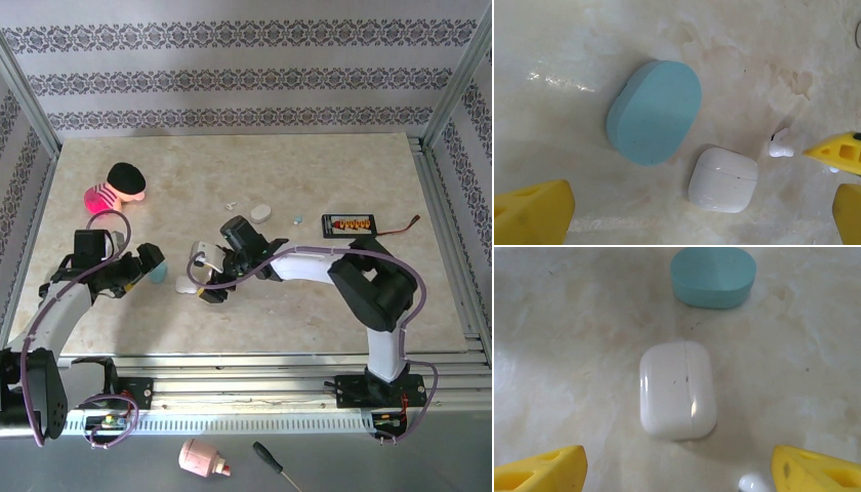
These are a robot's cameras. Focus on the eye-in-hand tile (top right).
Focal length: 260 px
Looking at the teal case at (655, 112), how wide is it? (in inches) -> 1.7 inches
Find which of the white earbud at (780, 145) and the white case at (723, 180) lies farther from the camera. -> the white earbud
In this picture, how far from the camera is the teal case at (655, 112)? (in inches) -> 5.3 inches
